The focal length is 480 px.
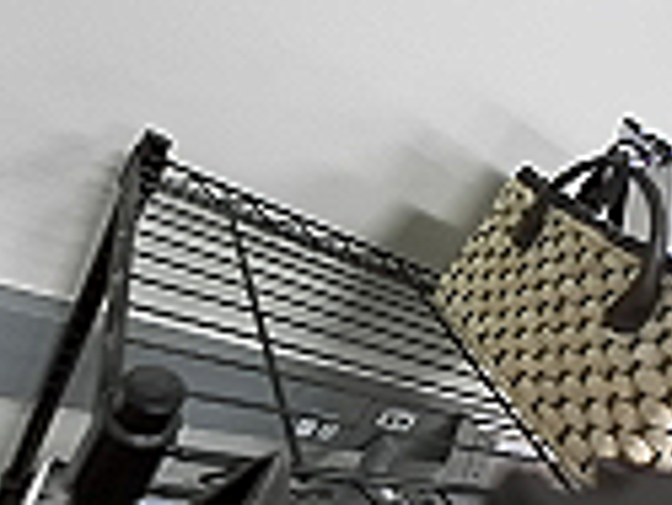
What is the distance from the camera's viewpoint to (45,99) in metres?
0.469

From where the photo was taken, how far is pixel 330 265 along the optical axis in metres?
0.635

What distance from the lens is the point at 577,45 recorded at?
23.18 inches

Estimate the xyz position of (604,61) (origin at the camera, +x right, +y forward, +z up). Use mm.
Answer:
(342, 607, 243)

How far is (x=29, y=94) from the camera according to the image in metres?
0.464

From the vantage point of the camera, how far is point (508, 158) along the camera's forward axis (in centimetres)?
63.9

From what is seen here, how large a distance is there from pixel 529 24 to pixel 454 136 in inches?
5.95

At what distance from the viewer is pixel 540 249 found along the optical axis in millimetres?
424

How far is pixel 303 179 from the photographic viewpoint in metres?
0.580

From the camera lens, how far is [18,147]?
0.479 metres

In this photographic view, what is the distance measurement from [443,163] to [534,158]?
0.135m

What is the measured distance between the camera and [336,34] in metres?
0.516

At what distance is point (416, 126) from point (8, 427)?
2.029 ft

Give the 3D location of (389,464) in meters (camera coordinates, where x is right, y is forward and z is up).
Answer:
(0.083, 0.729, -0.327)

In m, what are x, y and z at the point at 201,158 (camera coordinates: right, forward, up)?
(-0.146, 0.533, 0.103)

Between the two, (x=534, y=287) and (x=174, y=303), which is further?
(x=174, y=303)

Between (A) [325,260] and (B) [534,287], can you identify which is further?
(A) [325,260]

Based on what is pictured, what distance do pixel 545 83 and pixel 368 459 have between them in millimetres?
581

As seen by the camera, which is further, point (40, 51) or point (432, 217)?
point (432, 217)

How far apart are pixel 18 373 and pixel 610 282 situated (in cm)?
60.8

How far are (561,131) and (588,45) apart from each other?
0.347 feet
